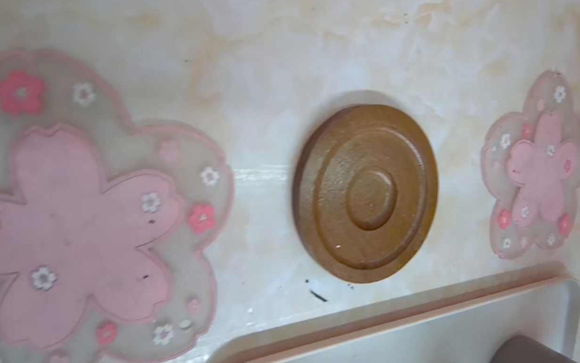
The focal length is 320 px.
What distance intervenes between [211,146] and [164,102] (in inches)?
1.17

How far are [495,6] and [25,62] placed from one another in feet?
0.962

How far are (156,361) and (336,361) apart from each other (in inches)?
4.62

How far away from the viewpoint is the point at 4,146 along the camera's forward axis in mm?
144

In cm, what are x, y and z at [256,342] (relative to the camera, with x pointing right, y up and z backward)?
(-2.1, -9.5, -19.5)

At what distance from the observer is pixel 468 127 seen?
24.2 centimetres

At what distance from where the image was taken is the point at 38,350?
0.506ft

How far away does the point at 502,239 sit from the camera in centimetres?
26.8

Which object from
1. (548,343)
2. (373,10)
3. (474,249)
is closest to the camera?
(373,10)

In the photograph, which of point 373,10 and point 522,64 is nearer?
point 373,10

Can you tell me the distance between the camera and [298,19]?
0.611 feet

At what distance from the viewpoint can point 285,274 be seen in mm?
198

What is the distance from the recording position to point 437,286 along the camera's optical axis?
0.248m

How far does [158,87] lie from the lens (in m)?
0.164

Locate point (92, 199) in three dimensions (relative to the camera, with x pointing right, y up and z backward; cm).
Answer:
(-9.5, -0.8, -15.7)

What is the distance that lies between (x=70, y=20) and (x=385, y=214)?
0.194 m

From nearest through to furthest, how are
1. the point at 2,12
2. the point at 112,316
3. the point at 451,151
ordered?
the point at 2,12
the point at 112,316
the point at 451,151

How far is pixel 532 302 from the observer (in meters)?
0.291

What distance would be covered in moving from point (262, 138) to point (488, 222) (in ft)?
0.679

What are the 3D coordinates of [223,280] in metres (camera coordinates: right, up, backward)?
(-0.038, -0.054, -0.184)

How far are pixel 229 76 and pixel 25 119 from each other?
0.304ft

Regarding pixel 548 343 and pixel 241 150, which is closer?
pixel 241 150

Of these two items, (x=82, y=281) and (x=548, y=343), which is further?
(x=548, y=343)
